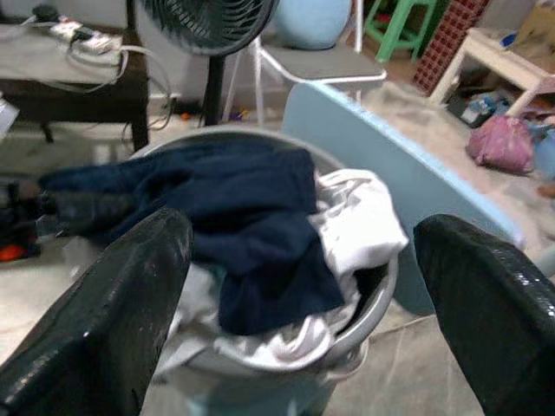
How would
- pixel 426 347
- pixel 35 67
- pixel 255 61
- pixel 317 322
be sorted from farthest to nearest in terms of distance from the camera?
1. pixel 255 61
2. pixel 426 347
3. pixel 35 67
4. pixel 317 322

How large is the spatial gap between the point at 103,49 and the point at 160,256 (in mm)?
946

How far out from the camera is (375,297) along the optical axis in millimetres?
333

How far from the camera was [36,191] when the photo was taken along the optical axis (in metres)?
0.264

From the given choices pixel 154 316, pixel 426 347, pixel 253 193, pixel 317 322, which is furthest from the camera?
pixel 426 347

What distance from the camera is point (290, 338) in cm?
27.7

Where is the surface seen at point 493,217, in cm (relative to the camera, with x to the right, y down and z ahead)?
(23.3, 1.3, 37.6)

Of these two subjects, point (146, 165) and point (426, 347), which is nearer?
point (146, 165)

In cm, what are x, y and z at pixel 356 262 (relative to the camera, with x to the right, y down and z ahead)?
(7.3, 5.3, 32.8)

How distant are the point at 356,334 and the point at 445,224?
0.235m

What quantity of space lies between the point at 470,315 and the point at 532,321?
0.018m

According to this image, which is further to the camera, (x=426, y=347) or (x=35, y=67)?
(x=426, y=347)

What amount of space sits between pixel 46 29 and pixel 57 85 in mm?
241

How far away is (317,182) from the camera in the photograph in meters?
0.453

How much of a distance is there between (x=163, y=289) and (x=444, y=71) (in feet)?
6.613

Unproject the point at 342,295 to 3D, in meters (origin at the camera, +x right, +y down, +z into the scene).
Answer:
(0.056, 0.080, 0.311)

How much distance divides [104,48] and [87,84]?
0.158 meters

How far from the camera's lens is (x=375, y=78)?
1061 mm

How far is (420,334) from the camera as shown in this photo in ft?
3.151

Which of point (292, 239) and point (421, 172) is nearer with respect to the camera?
point (292, 239)

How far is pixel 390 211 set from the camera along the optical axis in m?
0.392

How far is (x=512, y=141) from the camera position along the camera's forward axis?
146.1 centimetres

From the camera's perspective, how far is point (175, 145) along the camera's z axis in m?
0.447
